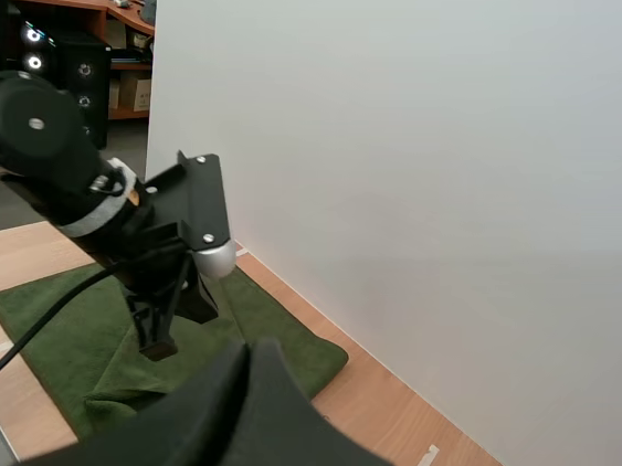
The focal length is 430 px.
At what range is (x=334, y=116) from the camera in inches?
24.02

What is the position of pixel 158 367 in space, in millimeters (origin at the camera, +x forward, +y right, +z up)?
(534, -193, -170)

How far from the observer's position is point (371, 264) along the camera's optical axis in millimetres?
637

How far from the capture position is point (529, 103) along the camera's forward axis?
1.488ft

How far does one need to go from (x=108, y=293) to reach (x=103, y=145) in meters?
2.028

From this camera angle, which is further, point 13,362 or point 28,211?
point 28,211

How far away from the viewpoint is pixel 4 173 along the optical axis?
25.9cm

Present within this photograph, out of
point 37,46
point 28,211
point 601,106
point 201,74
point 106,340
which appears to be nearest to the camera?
point 601,106

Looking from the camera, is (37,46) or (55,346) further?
(37,46)

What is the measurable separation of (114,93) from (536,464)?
259.8cm

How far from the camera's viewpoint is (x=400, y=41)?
20.57 inches

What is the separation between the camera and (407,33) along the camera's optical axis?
515 mm

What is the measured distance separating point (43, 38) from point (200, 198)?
2.238 m

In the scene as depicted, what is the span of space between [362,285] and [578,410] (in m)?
0.310

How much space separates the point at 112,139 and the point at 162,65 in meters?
1.924

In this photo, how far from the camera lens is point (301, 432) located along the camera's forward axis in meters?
0.065

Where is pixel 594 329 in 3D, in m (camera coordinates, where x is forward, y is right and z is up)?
(0.470, 0.312, -0.106)

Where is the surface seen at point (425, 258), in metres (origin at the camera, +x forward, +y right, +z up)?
(0.578, 0.154, -0.035)

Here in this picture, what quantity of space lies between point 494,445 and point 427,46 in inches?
20.93

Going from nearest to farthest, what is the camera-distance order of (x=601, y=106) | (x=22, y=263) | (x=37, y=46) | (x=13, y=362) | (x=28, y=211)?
(x=601, y=106) < (x=13, y=362) < (x=22, y=263) < (x=28, y=211) < (x=37, y=46)

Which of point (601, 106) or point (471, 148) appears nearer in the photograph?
point (601, 106)

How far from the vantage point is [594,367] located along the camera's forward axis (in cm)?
47.9

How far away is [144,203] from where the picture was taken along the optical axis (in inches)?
12.38
